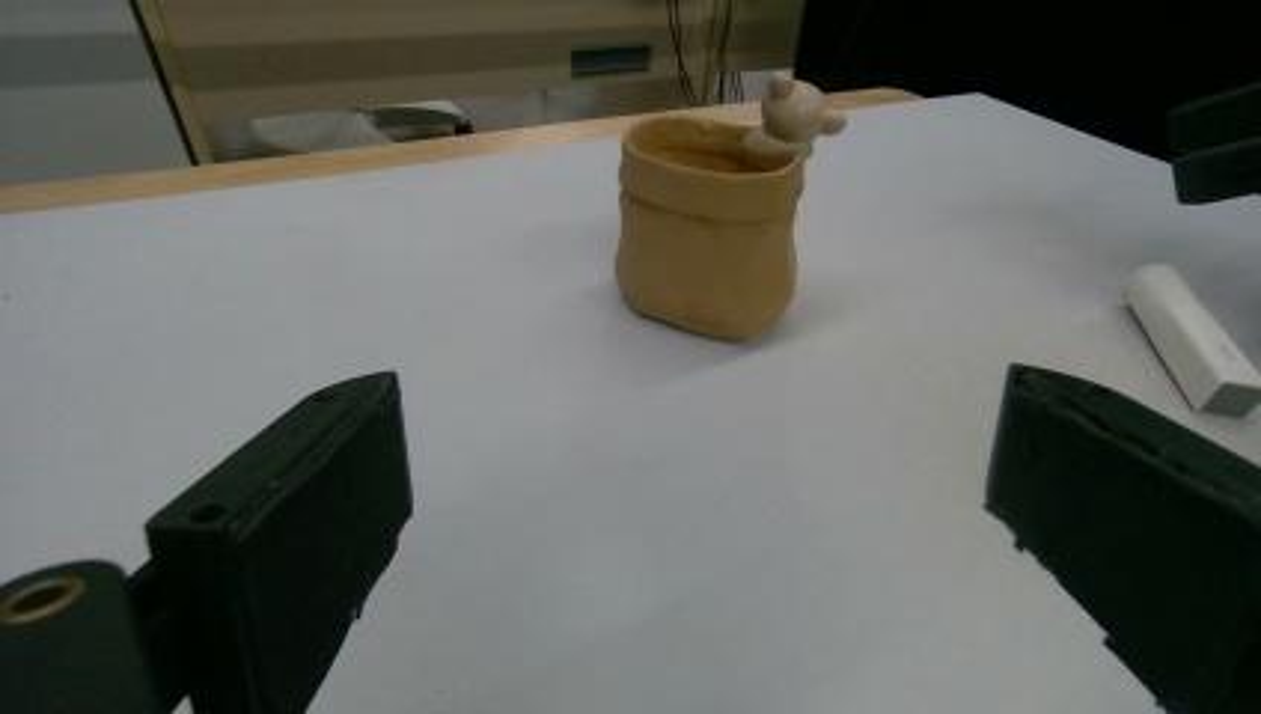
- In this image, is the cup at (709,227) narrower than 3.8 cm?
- No
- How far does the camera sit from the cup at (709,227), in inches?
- Its depth is about 10.1 in.
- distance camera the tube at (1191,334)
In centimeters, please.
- 28.8 cm.
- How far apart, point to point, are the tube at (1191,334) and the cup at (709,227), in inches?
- They're about 9.0 in apart.
